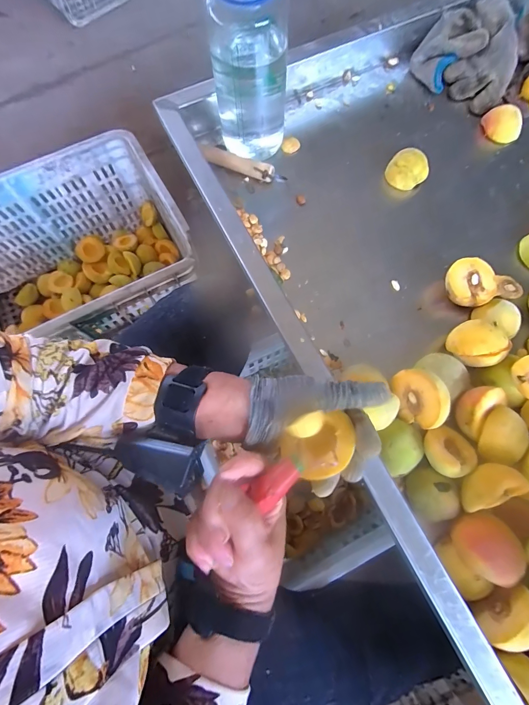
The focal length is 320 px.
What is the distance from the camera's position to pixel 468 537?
0.321m

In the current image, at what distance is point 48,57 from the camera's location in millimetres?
1105

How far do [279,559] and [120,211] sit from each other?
869mm

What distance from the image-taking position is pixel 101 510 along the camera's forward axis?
0.247 metres

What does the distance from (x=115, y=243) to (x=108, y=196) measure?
10.7cm

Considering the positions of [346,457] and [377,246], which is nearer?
[346,457]

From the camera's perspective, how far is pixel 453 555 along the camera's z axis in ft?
1.073

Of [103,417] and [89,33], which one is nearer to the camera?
[103,417]

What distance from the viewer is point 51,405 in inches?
10.39

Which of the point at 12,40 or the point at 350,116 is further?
the point at 12,40

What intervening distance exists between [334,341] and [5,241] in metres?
0.793

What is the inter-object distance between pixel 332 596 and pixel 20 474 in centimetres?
40.1

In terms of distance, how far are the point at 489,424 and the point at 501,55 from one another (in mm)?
573

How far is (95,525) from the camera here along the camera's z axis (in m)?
0.235

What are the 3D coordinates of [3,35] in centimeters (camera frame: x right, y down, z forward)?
(-86.9, -105.4, 111.0)

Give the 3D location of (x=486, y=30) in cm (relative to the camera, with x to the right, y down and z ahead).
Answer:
(33.6, -48.7, 49.8)

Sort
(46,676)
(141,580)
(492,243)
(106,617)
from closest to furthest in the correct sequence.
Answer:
(46,676) → (106,617) → (141,580) → (492,243)

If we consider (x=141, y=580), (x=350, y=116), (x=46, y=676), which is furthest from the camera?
(x=350, y=116)

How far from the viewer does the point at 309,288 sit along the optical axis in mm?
438

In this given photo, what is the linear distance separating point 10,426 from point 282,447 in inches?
8.28

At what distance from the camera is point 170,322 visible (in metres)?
0.431

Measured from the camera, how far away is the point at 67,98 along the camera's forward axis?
43.20 inches

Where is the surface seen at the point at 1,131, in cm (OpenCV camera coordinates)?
(-83.6, -70.2, 105.5)
